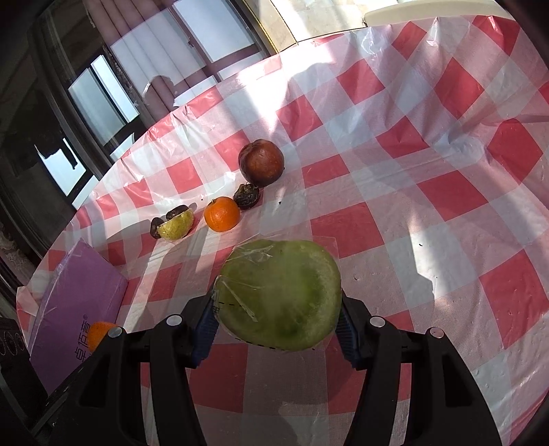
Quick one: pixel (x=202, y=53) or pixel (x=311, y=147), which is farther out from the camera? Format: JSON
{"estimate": "pixel (x=202, y=53)"}
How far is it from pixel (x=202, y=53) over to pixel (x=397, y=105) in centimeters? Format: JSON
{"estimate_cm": 55.4}
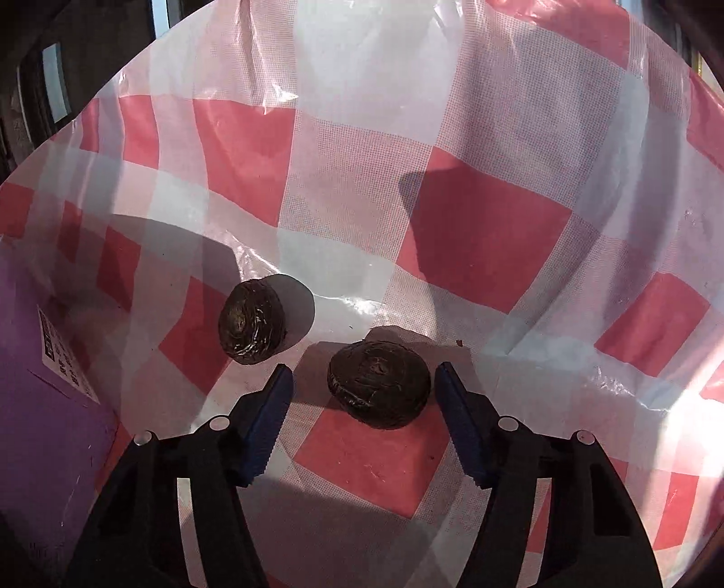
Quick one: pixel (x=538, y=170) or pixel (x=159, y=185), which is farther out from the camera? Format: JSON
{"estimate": "pixel (x=159, y=185)"}
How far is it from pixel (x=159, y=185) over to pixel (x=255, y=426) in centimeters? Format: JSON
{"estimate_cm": 16.4}
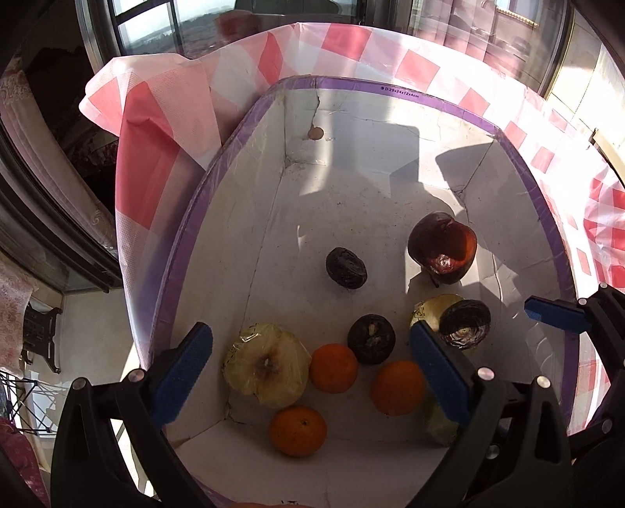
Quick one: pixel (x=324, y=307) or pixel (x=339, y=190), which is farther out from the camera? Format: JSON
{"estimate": "pixel (x=339, y=190)"}
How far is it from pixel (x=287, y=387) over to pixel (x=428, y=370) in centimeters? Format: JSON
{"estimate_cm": 10.2}
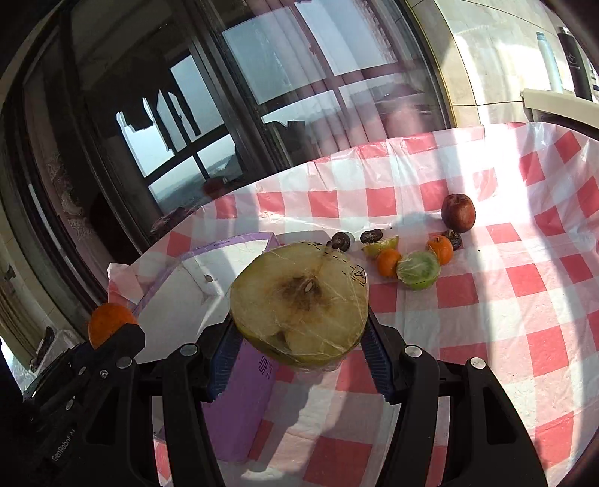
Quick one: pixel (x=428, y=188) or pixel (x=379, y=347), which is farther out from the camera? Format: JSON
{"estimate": "pixel (x=428, y=188)"}
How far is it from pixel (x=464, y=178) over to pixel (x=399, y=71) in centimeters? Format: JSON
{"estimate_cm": 40.3}
